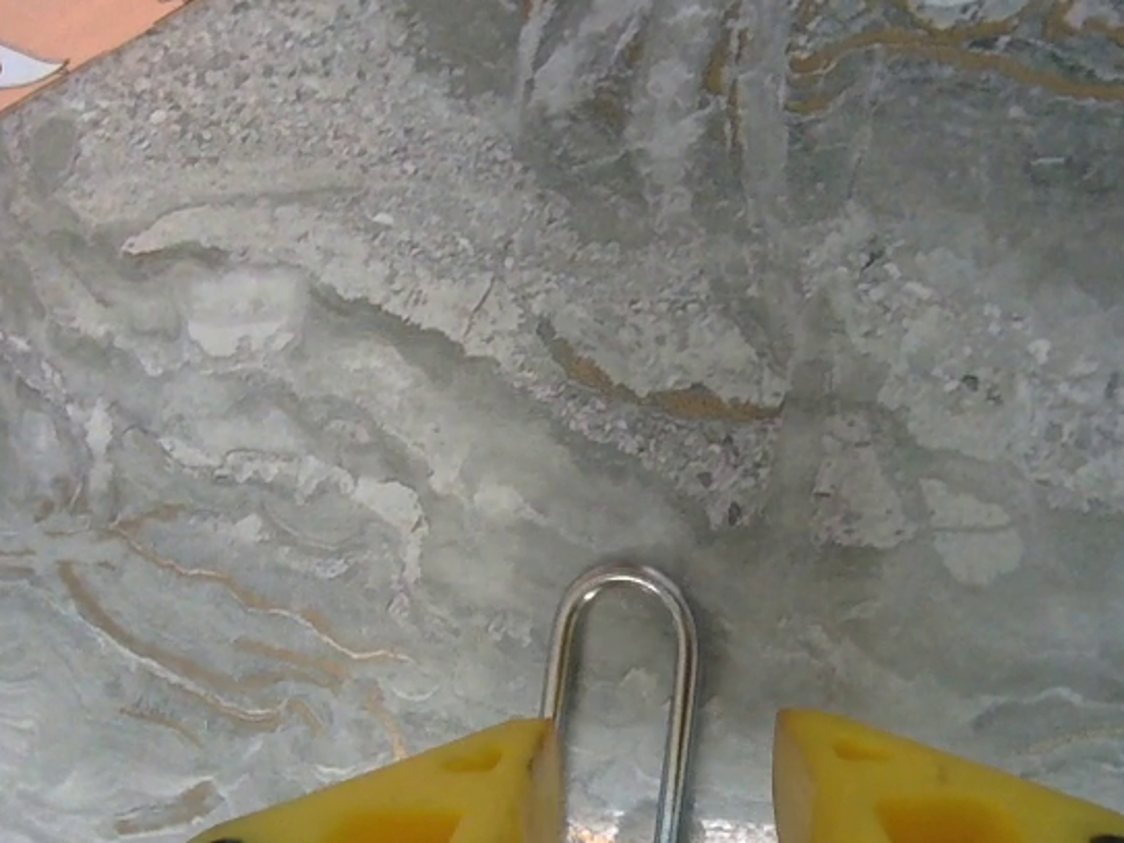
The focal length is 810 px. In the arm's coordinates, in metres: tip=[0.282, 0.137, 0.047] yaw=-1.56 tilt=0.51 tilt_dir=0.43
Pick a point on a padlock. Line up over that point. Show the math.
Padlock: pixel (626, 717)
Spot straight below the gripper: (713, 680)
Gap right in the image ≈ -0.014 m
Gap up in the image ≈ -0.007 m
Image right, in the arm's axes = (cos(yaw), sin(yaw)) = (cos(-1.56), sin(-1.56)) = (0.011, -1.000)
Image up, in the arm's axes = (-sin(yaw), cos(yaw)) = (1.000, 0.011)
Move = gap right × image right + gap up × image up = -0.014 × (0.011, -1.000) + (-0.007) × (1.000, 0.011) = (-0.007, 0.014) m
Goal = tip + move = (0.282, 0.137) + (-0.007, 0.014) = (0.275, 0.151) m
Distance to move = √((-0.007)² + 0.014²) = 0.016 m
Lined up already (within 0.02 m)? 0.016 < 0.02, so yes
